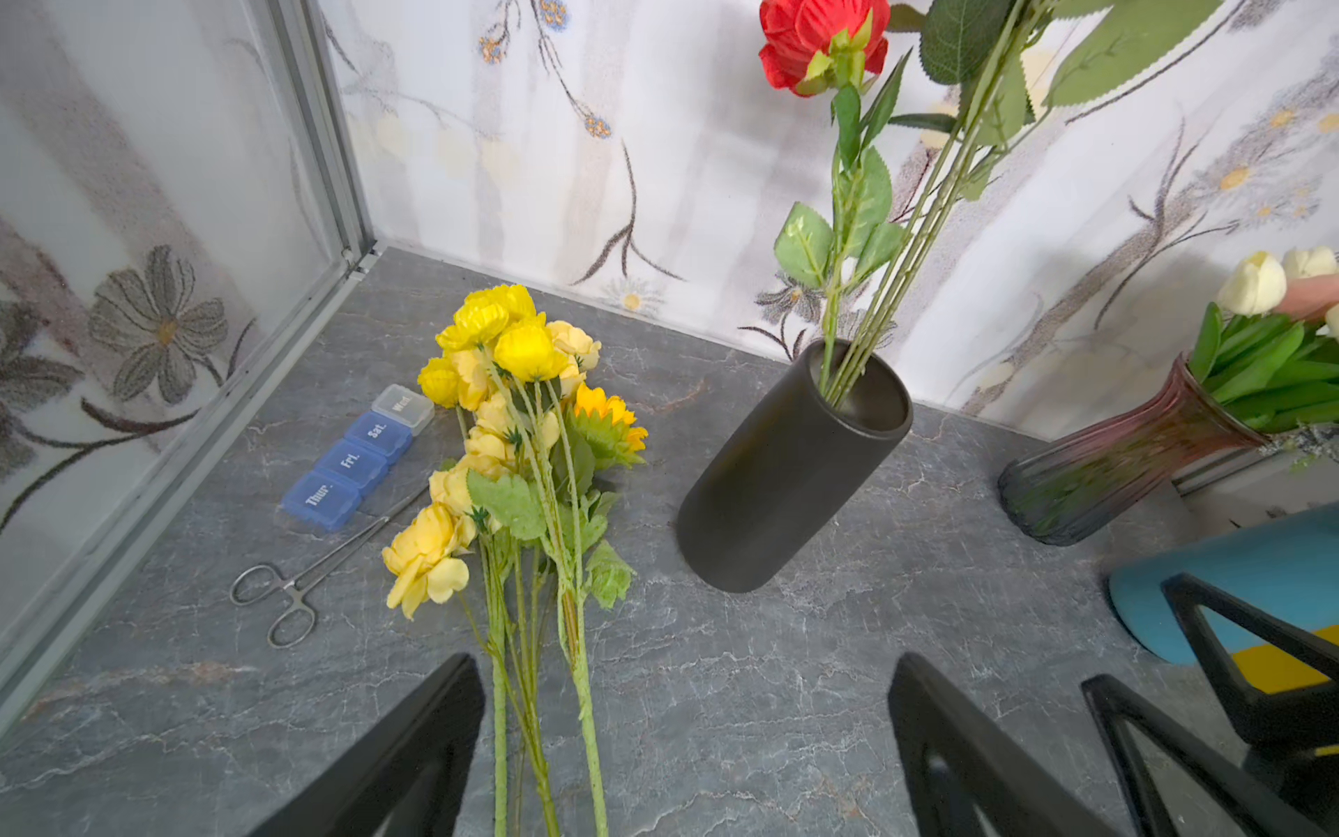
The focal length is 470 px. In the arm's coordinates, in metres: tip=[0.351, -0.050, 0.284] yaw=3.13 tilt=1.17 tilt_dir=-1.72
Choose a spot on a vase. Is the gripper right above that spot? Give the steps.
Vase: pixel (802, 451)
Going straight down, the gripper lands at: (548, 774)
Error right in the picture ~ 0.101 m
Error up in the picture ~ 0.131 m
Picture right, in the arm's axes = (cos(yaw), sin(yaw)) = (cos(3.13), sin(3.13)) = (-1.000, 0.012)
Picture up, in the arm's axes = (-sin(yaw), cos(yaw)) = (-0.012, -1.000)
Move = error right * picture right + error up * picture up = 0.101 * (-1.000, 0.012) + 0.131 * (-0.012, -1.000) = (-0.103, -0.130) m
Target = tip + move = (0.351, -0.050) + (-0.103, -0.130) = (0.248, -0.180) m
Distance to move = sqrt((-0.103)**2 + (-0.130)**2) = 0.166 m
Lined up (within 0.02 m)? 0.166 >= 0.02, so no
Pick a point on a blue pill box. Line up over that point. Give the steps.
Blue pill box: pixel (374, 431)
Going straight down, the gripper lands at: (548, 774)
Error right in the picture ~ -0.168 m
Error up in the picture ~ 0.198 m
Picture right, in the arm's axes = (cos(yaw), sin(yaw)) = (cos(3.13), sin(3.13)) = (-1.000, 0.012)
Picture up, in the arm's axes = (-sin(yaw), cos(yaw)) = (-0.012, -1.000)
Move = error right * picture right + error up * picture up = -0.168 * (-1.000, 0.012) + 0.198 * (-0.012, -1.000) = (0.166, -0.200) m
Target = tip + move = (0.351, -0.050) + (0.166, -0.200) = (0.517, -0.250) m
Distance to move = sqrt(0.166**2 + (-0.200)**2) = 0.260 m
Lined up before moving (within 0.02 m)? 0.260 >= 0.02, so no
